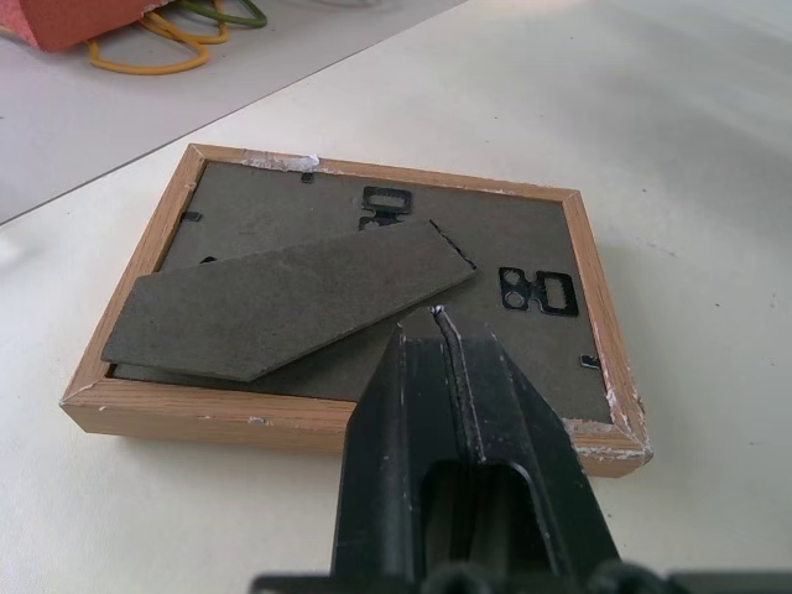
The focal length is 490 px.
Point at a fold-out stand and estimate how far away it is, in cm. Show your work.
Location: (284, 305)
Opposite edges: (105, 346), (476, 273)
Apparent size = √((476 − 105)² + (346 − 273)²) = 378 px
Physical size ≈ 11.5 cm
Depth = focal length × physical size ÷ apparent size = 490 × 11.5 ÷ 378 = 14.9 cm
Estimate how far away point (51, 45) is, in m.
0.254
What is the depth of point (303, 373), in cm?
13.9
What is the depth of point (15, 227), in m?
0.194
